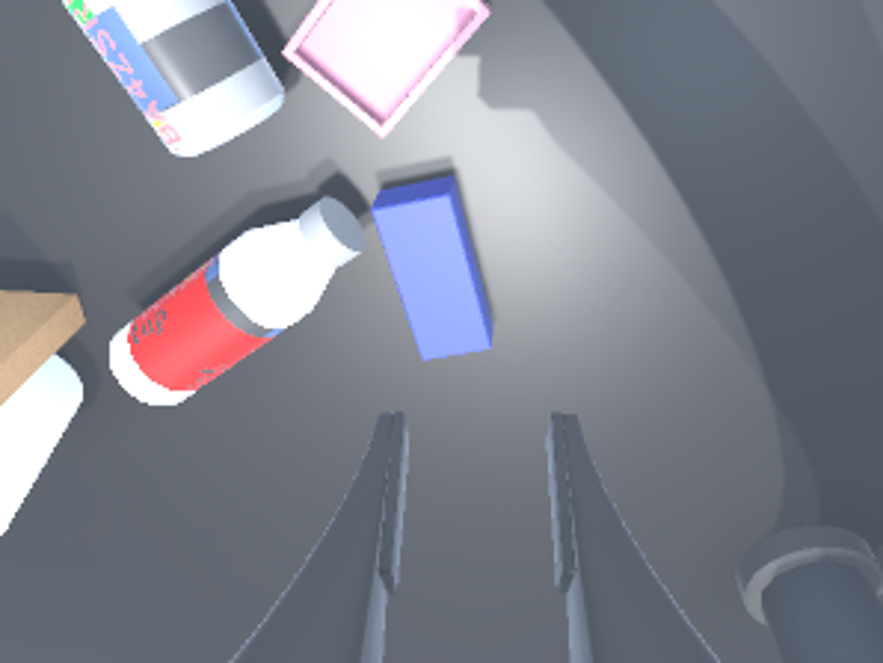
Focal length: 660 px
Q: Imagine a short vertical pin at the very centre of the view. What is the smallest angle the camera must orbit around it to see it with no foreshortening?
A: 55 degrees
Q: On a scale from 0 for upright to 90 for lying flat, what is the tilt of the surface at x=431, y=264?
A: 90 degrees
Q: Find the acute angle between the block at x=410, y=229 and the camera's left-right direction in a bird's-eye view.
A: 75 degrees
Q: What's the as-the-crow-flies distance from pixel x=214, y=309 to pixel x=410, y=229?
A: 9.7cm
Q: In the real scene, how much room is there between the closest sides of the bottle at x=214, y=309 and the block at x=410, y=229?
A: 0.8cm
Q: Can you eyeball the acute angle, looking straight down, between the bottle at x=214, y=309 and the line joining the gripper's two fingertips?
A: 38 degrees
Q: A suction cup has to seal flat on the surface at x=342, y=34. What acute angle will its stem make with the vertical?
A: 0 degrees
